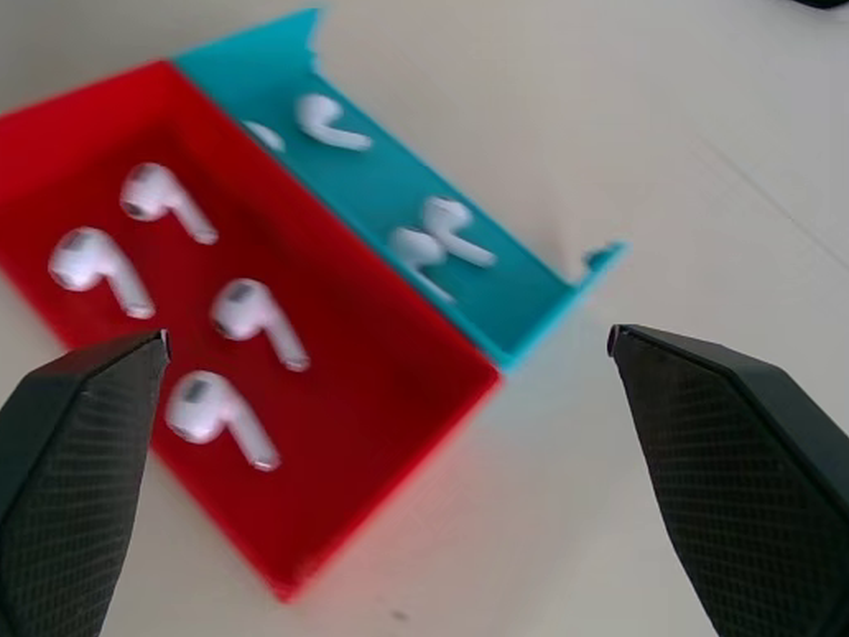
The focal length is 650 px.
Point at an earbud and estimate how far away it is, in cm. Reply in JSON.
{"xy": [86, 255], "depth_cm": 22.4}
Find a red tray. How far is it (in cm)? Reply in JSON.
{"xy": [354, 305], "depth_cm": 24.4}
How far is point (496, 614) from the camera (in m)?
0.197
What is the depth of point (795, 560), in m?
0.063
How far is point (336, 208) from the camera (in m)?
0.234
